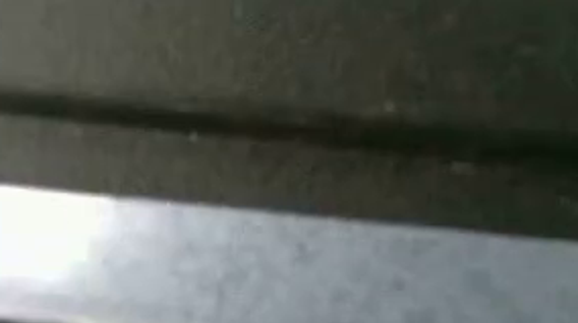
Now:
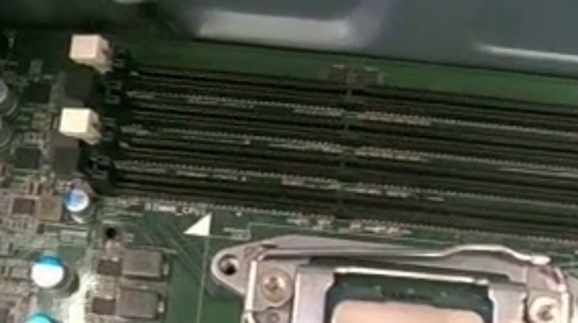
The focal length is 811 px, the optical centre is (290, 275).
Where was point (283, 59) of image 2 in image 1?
hidden
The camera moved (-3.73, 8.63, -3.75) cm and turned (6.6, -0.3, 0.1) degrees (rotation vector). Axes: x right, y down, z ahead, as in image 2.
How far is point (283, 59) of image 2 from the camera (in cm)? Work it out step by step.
Same point in image 1: hidden, so can't triangulate
Estimated depth: about 22.2 cm
